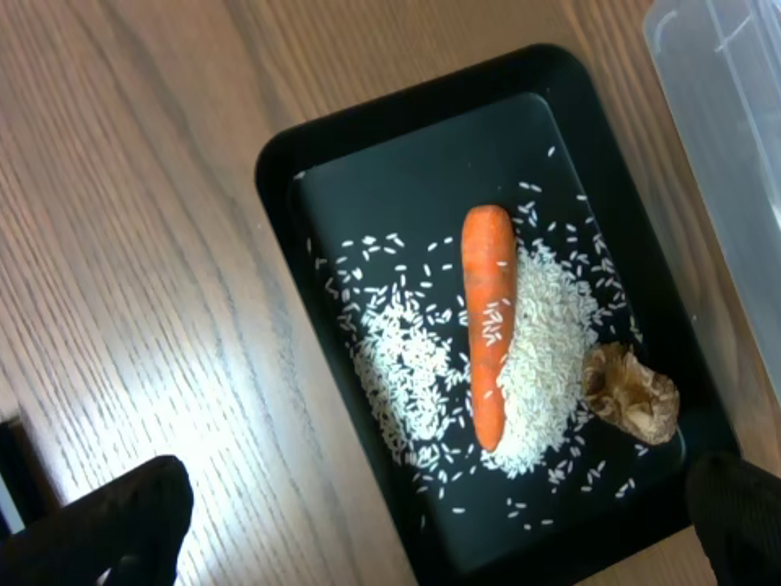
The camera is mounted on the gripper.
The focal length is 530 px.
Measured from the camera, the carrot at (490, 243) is 0.290m away.
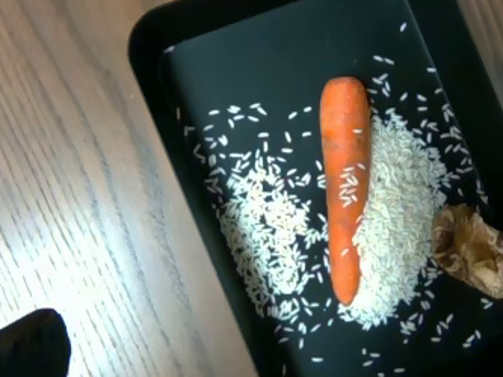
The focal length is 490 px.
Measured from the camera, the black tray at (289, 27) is 0.313m away.
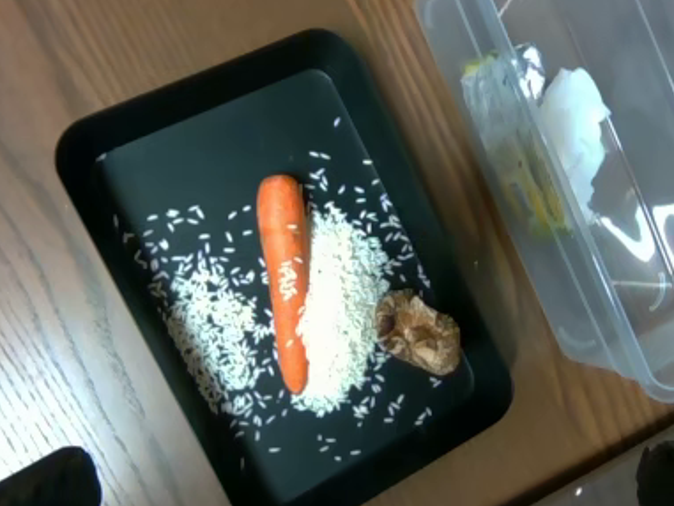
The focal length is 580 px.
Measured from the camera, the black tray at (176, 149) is 0.364m away.
